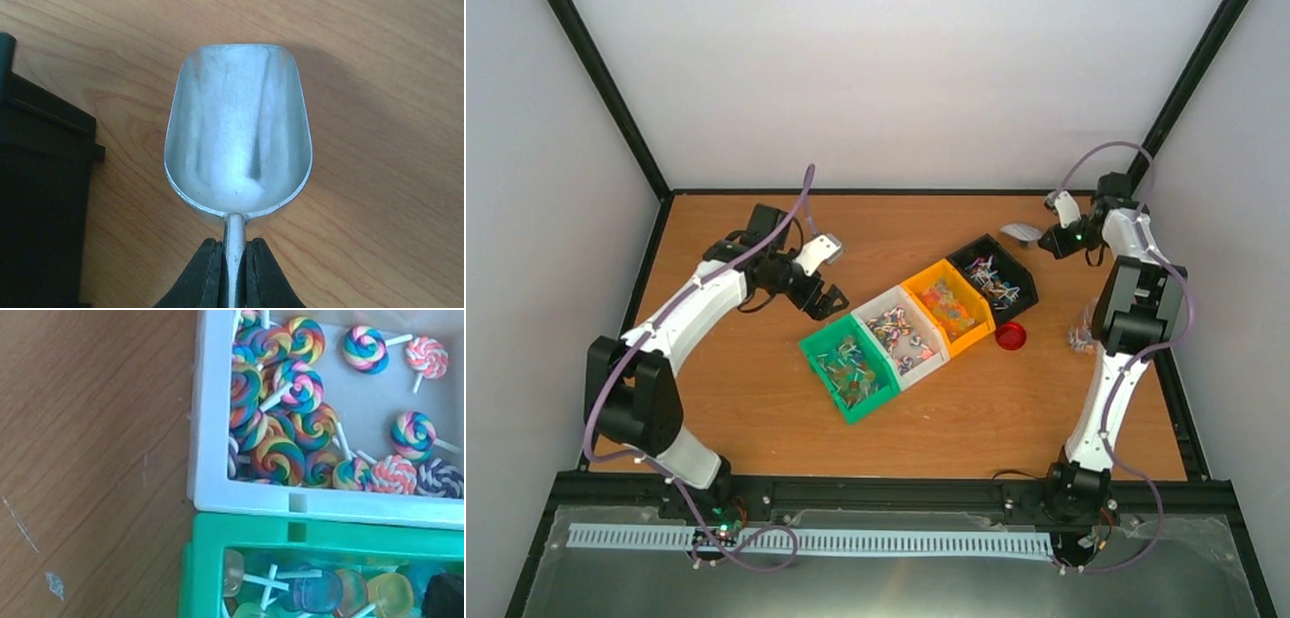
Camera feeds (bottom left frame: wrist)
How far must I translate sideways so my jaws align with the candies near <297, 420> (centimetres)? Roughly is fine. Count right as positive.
+6
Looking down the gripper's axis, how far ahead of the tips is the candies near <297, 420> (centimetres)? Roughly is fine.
16
